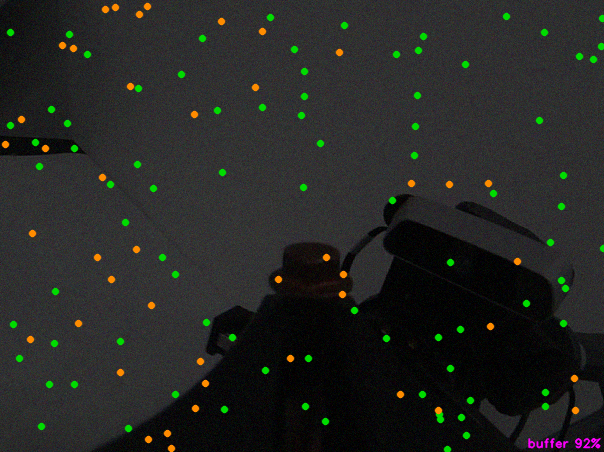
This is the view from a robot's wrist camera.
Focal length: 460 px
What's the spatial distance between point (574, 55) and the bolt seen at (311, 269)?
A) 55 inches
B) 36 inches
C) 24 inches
C

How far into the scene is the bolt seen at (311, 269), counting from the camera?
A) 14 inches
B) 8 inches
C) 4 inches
C

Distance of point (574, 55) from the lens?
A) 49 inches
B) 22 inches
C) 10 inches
B

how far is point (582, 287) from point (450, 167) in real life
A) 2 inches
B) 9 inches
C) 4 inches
B

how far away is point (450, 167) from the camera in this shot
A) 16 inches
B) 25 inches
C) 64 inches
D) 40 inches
B

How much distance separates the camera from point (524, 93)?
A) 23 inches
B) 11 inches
A

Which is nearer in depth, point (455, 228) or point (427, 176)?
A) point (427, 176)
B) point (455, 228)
B

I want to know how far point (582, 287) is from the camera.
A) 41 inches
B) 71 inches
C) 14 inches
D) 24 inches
D

